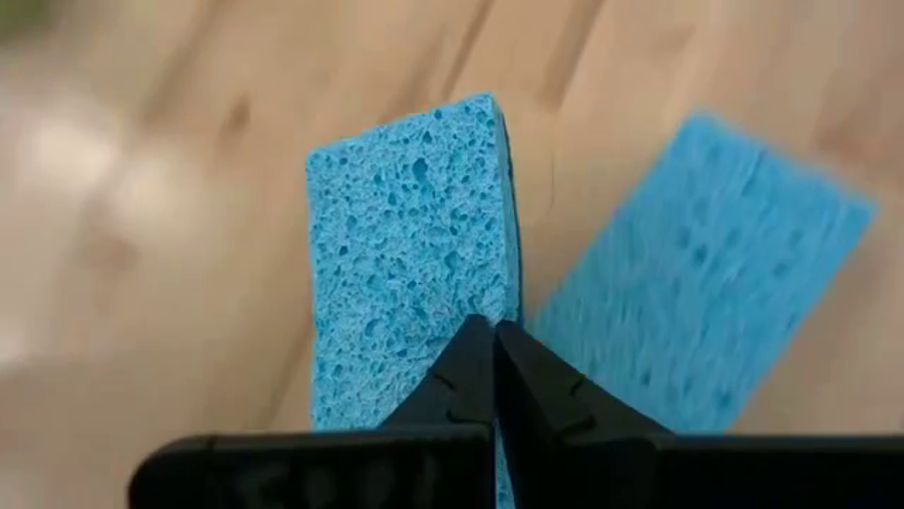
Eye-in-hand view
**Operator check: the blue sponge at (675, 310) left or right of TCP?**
right

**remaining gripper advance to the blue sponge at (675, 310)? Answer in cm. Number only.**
3.4

